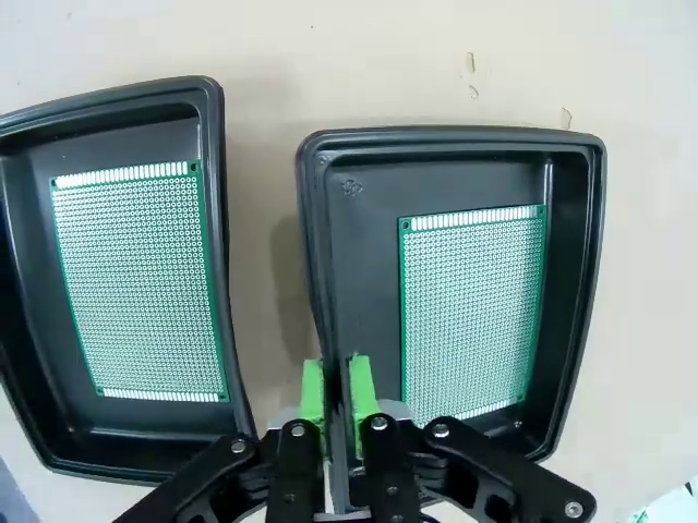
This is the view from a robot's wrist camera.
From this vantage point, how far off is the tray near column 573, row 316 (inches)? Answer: 6.7
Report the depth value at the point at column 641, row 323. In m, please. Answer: 0.218
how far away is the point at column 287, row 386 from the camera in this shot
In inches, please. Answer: 7.6
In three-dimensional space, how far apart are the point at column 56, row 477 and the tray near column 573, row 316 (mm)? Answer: 341
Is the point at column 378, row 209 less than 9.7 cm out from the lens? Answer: No.
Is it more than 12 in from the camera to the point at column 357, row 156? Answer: No.
